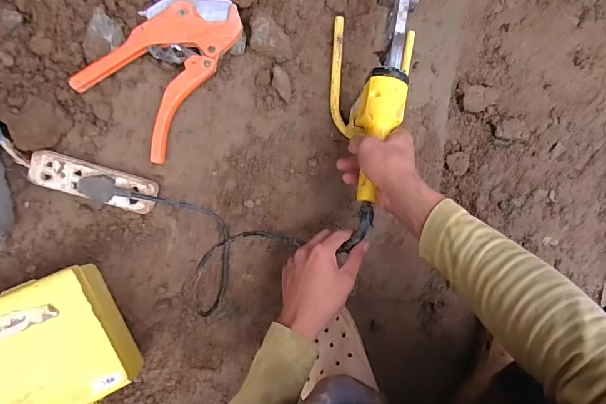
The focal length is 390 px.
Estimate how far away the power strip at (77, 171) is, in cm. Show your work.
Edges: (30, 157), (158, 195)
Physical size: about 17.1 cm
Apparent size = sqrt((158 - 30)^2 + (195 - 157)^2) = 134 px
Depth = focal length * physical size / apparent size = 390 * 17.1 / 134 = 49.8 cm
